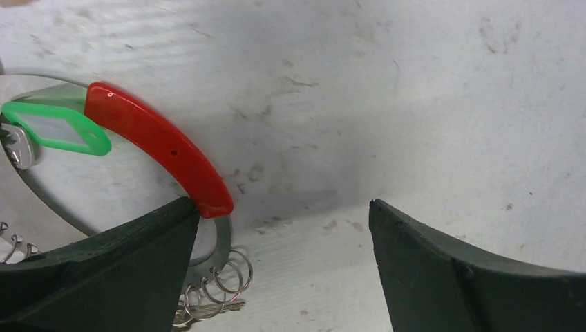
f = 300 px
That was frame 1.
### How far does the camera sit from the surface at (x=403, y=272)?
10.1 centimeters

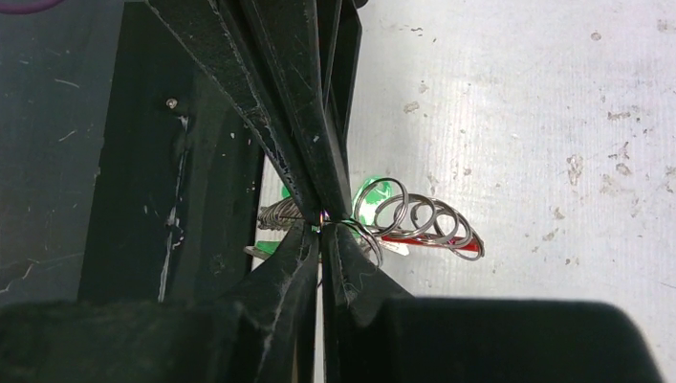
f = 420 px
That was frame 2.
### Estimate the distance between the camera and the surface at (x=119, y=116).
33.4 centimeters

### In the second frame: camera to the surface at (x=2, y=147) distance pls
34.2 centimeters

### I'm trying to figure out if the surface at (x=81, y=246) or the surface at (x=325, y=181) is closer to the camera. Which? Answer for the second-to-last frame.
The surface at (x=81, y=246)

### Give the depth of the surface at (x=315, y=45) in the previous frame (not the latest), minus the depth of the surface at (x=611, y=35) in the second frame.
-17.1 centimeters

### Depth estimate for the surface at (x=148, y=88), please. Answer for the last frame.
33.3 centimeters

